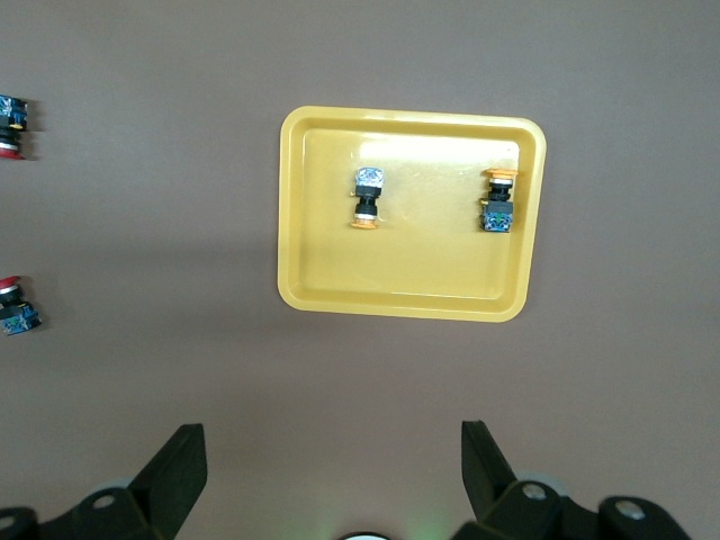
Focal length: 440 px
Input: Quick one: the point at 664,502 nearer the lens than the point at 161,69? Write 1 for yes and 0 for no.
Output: 0
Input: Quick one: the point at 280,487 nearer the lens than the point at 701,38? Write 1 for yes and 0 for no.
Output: 0
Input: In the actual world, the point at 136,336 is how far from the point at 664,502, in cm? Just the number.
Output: 82.8
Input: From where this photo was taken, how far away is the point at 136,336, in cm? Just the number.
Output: 63.3
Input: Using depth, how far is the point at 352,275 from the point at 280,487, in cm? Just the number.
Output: 35.5
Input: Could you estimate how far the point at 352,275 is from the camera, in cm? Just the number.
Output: 60.7
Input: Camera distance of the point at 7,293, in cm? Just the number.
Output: 60.1
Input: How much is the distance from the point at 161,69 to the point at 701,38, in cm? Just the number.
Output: 68.1
